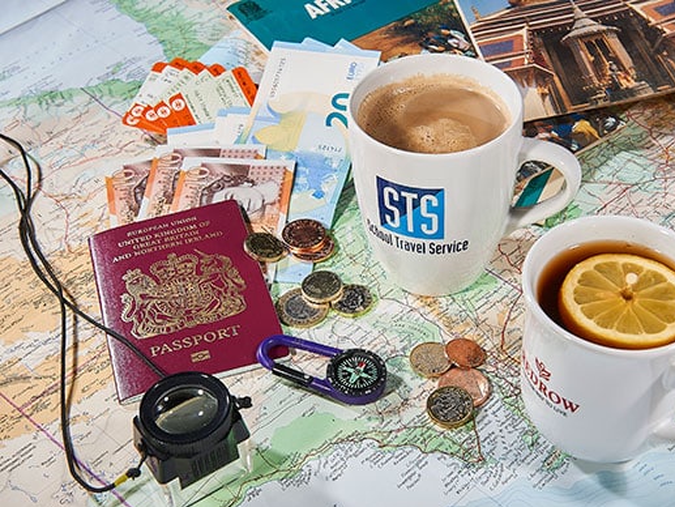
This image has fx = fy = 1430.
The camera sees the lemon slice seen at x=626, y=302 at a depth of 66 cm.
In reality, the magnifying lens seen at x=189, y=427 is 6 cm wide.
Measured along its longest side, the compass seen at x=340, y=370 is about 7 cm.
